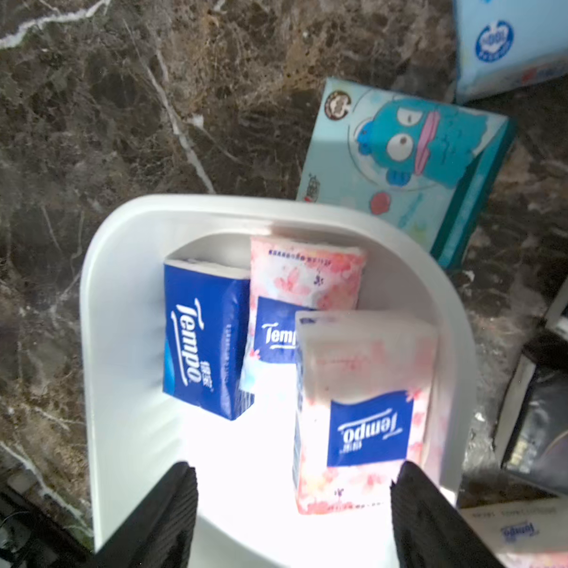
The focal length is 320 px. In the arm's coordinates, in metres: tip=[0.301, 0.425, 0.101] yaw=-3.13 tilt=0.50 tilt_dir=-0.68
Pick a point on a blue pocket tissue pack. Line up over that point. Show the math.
Blue pocket tissue pack: at (207, 290)
Where the gripper would land: (316, 429)
Gap right in the picture ≈ -0.063 m
Gap up in the picture ≈ 0.041 m
Picture right, in the arm's axes = (cos(yaw), sin(yaw)) = (cos(-3.13), sin(-3.13)) = (-1.000, -0.012)
Picture up, in the arm's axes = (-sin(yaw), cos(yaw)) = (0.012, -1.000)
Move = gap right × picture right + gap up × picture up = -0.063 × (-1.000, -0.012) + 0.041 × (0.012, -1.000) = (0.063, -0.040) m
Target = tip + move = (0.301, 0.425) + (0.063, -0.040) = (0.364, 0.385) m
Length of the move = √(0.063² + (-0.040)²) = 0.075 m
Lined up to begin with (within 0.02 m)? 0.075 ≥ 0.02, so no
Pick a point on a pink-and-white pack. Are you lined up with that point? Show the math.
Pink-and-white pack: at (302, 275)
Where the gripper would land: (316, 429)
Gap right in the picture ≈ -0.015 m
Gap up in the picture ≈ 0.050 m
Picture right, in the arm's axes = (cos(yaw), sin(yaw)) = (cos(-3.13), sin(-3.13)) = (-1.000, -0.012)
Picture up, in the arm's axes = (-sin(yaw), cos(yaw)) = (0.012, -1.000)
Move = gap right × picture right + gap up × picture up = -0.015 × (-1.000, -0.012) + 0.050 × (0.012, -1.000) = (0.016, -0.050) m
Target = tip + move = (0.301, 0.425) + (0.016, -0.050) = (0.317, 0.375) m
Length of the move = √(0.016² + (-0.050)²) = 0.052 m
Lined up (within 0.02 m)? 0.052 ≥ 0.02, so no
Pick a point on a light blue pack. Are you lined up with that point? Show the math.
Light blue pack: at (526, 42)
Where the gripper would land: (316, 429)
Gap right in the picture ≈ 0.059 m
Gap up in the picture ≈ 0.123 m
Picture right, in the arm's axes = (cos(yaw), sin(yaw)) = (cos(-3.13), sin(-3.13)) = (-1.000, -0.012)
Picture up, in the arm's axes = (-sin(yaw), cos(yaw)) = (0.012, -1.000)
Move = gap right × picture right + gap up × picture up = 0.059 × (-1.000, -0.012) + 0.123 × (0.012, -1.000) = (-0.058, -0.124) m
Target = tip + move = (0.301, 0.425) + (-0.058, -0.124) = (0.243, 0.301) m
Length of the move = √((-0.058)² + (-0.124)²) = 0.137 m
Lined up (within 0.02 m)? 0.137 ≥ 0.02, so no
